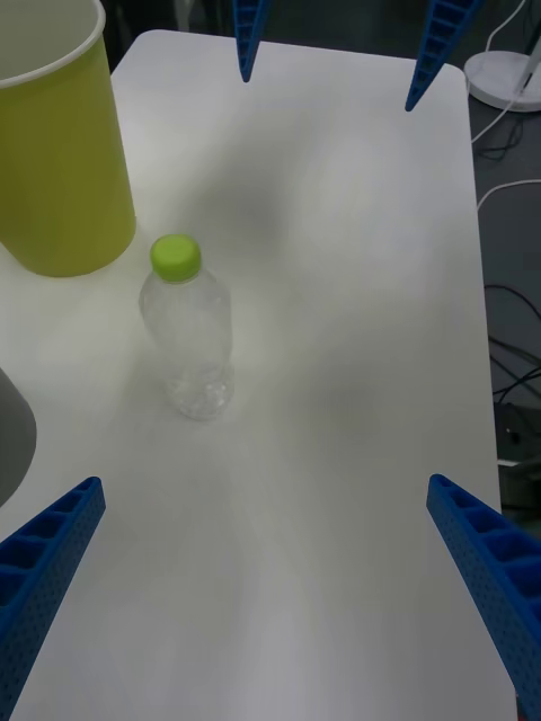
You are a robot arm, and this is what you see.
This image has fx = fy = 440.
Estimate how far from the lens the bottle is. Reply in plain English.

Its depth is about 29.7 centimetres.

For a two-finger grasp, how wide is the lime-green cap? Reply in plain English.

About 3.0 centimetres.

